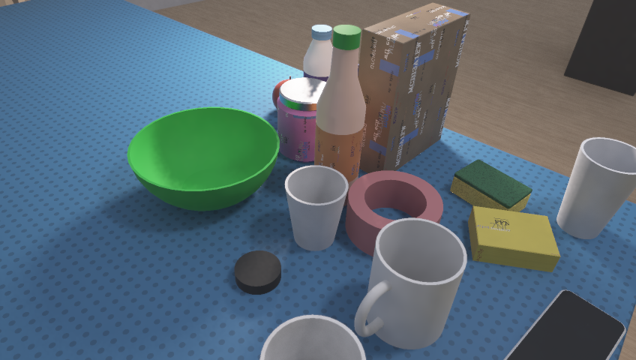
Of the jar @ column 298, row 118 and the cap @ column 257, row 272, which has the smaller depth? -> the cap
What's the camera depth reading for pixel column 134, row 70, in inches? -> about 36.0 in
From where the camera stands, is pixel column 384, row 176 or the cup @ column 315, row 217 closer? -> the cup @ column 315, row 217
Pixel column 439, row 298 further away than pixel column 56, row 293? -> no
